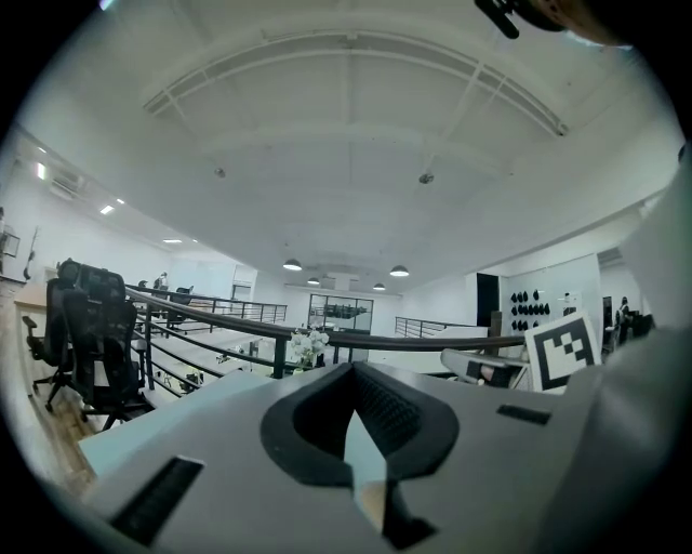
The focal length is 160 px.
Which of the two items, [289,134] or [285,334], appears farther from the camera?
[289,134]

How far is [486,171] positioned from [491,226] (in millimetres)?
1068

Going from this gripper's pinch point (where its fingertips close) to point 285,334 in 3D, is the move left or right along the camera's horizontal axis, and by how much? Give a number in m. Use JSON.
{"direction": "left", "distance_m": 0.371}

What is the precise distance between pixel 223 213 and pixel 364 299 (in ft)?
22.147

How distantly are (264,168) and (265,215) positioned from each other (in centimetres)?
153.2

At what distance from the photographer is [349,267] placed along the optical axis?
267.98 inches

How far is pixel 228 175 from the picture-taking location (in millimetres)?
2556

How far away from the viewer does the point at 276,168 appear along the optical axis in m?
2.540

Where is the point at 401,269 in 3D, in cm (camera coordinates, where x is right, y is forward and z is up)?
(140.7, 415.0, 22.0)

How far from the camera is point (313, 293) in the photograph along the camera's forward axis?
785.4 cm

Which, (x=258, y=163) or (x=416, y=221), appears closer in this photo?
(x=258, y=163)

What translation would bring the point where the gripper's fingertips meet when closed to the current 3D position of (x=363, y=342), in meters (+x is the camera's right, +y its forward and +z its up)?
(0.082, 0.776, -0.310)

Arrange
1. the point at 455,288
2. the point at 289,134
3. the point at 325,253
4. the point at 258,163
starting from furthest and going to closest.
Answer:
the point at 325,253 > the point at 455,288 > the point at 258,163 > the point at 289,134

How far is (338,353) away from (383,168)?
26.388 feet

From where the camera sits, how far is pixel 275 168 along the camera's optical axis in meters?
2.541

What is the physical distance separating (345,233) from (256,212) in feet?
7.988

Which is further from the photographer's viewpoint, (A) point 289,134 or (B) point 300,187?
(B) point 300,187

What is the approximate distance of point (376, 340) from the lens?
900 mm

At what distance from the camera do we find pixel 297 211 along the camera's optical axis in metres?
3.730

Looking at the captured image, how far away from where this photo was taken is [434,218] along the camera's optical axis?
337.6cm

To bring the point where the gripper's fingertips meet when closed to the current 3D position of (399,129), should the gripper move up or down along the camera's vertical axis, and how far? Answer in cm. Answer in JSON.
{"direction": "up", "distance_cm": 212.7}

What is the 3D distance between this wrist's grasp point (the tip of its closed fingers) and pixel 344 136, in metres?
2.853

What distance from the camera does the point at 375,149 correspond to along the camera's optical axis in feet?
7.008

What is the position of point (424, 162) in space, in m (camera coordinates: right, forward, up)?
(1.242, 2.188, 1.881)

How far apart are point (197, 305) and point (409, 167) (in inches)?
213.95

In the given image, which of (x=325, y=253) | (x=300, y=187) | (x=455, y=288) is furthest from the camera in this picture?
(x=325, y=253)

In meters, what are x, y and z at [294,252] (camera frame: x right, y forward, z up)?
(-1.931, 5.722, 0.935)
